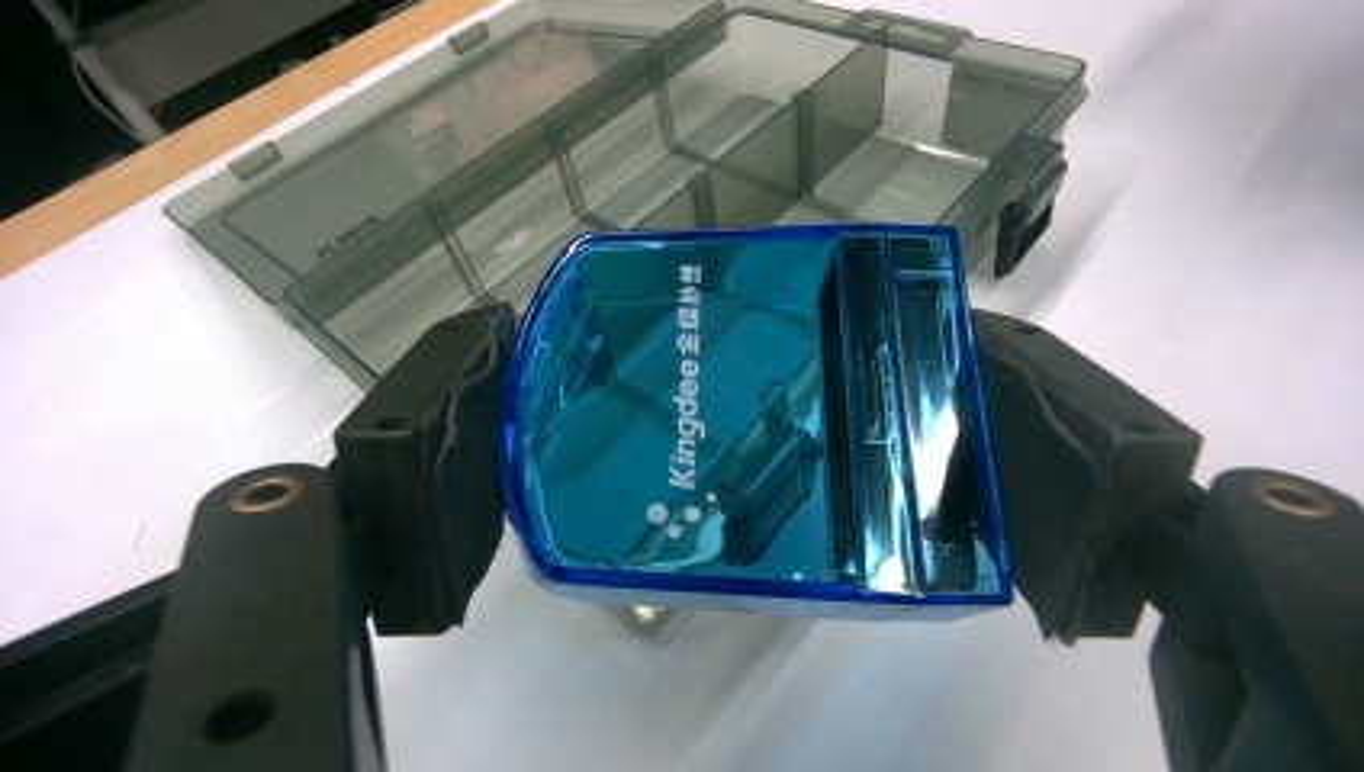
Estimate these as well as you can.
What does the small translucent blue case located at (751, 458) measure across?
Close to 6.1 cm.
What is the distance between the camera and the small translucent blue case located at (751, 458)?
That's 8.7 cm.
